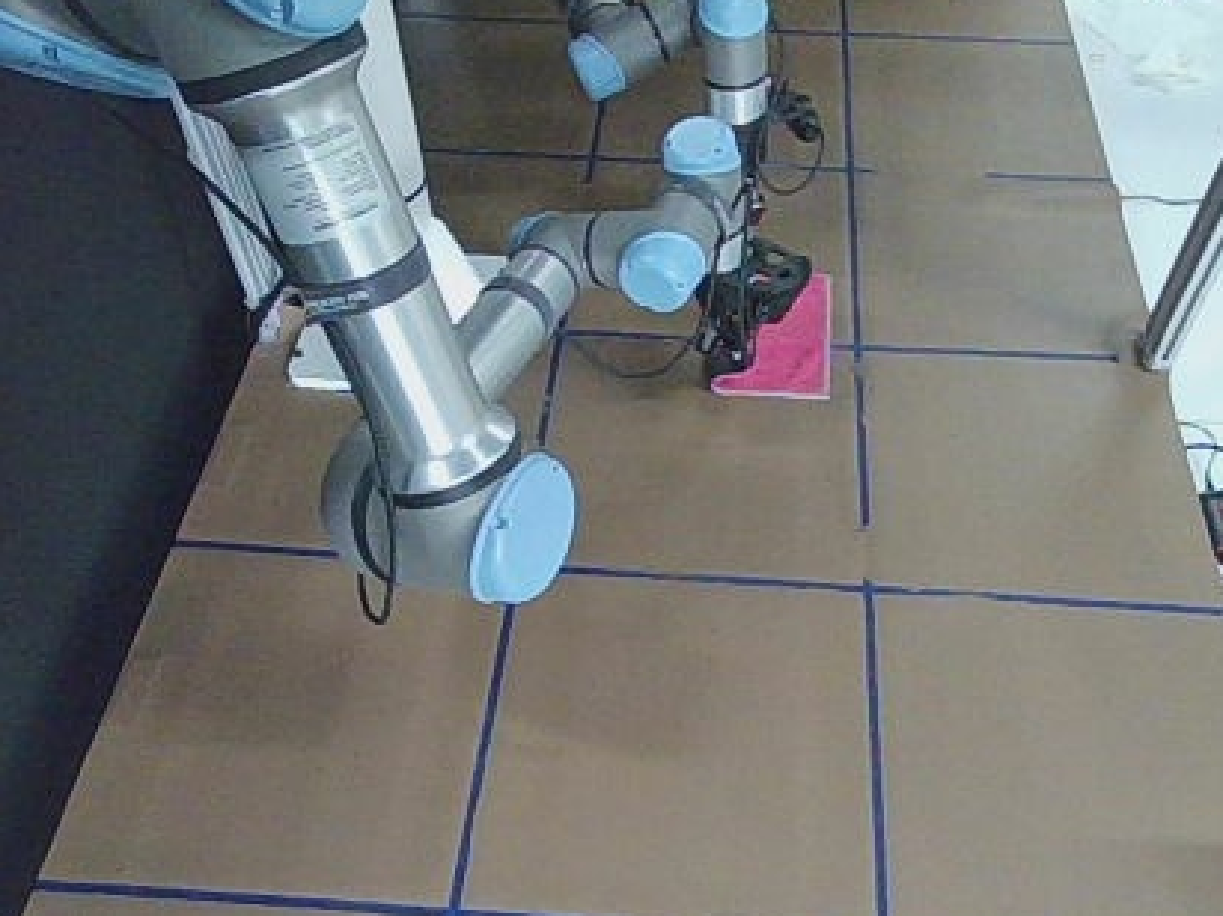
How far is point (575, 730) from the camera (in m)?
1.14
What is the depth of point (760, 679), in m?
1.17
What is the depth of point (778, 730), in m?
1.14
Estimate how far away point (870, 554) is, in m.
1.27
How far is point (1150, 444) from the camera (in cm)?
137.0
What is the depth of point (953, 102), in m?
1.81
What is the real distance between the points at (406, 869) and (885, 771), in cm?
48.2
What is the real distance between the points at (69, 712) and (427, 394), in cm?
76.0
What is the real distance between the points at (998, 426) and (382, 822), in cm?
88.5
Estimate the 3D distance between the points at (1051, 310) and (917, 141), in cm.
43.1
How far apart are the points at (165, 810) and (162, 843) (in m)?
0.04
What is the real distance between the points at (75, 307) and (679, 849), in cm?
86.3
